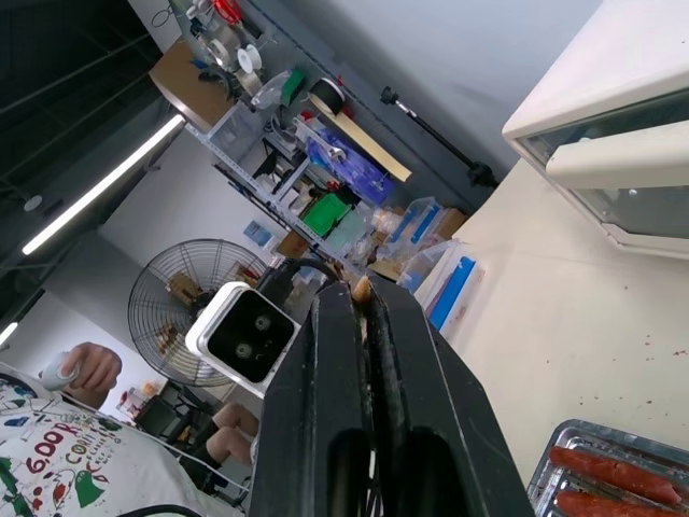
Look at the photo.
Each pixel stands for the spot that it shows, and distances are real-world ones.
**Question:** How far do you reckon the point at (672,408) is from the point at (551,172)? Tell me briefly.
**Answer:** It's about 0.180 meters.

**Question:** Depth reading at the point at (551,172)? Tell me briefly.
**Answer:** About 0.307 meters from the camera.

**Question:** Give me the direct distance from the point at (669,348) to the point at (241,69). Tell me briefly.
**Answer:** Looks like 1.460 meters.

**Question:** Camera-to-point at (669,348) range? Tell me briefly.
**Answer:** Depth: 0.317 meters.

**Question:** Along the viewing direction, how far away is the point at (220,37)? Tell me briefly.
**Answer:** About 1.405 meters.

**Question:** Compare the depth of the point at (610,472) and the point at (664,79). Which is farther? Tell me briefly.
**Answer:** It would be the point at (610,472).

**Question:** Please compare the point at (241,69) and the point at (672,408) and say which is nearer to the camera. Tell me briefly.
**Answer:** The point at (672,408) is closest.

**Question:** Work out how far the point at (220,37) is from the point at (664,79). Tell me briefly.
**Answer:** Looks like 1.461 meters.

